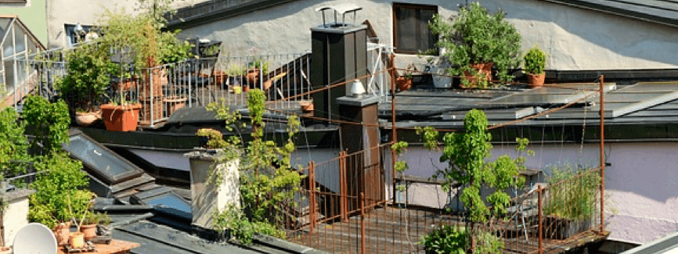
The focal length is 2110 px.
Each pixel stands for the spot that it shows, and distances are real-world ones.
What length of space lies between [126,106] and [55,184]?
298 inches

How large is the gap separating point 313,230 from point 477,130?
3825mm

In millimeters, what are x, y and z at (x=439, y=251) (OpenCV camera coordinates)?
(1226, 1517, 25690)

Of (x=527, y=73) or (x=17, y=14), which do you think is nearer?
(x=527, y=73)

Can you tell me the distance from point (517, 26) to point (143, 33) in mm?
6165

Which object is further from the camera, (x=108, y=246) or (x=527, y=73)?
(x=527, y=73)

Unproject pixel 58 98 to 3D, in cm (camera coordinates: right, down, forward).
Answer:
(-460, -47, 3467)

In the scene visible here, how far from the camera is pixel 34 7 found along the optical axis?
4641cm

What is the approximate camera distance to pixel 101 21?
120 ft

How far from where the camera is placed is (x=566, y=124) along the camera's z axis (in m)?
28.6

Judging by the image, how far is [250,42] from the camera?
37.4m

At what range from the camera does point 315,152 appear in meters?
30.8

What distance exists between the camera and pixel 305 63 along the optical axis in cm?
3574

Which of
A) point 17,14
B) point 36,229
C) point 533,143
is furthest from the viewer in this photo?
point 17,14

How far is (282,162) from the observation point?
1086 inches

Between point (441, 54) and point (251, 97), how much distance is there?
22.5ft

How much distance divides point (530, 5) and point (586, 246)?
23.2 ft

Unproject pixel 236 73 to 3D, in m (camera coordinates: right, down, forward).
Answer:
(-1.74, -0.91, 36.00)

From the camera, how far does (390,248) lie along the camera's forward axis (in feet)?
89.9

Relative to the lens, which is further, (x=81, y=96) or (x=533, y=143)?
(x=81, y=96)

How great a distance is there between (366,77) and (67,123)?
242 inches

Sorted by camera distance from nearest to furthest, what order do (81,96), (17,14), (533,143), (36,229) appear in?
(36,229)
(533,143)
(81,96)
(17,14)

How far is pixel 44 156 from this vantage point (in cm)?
2693
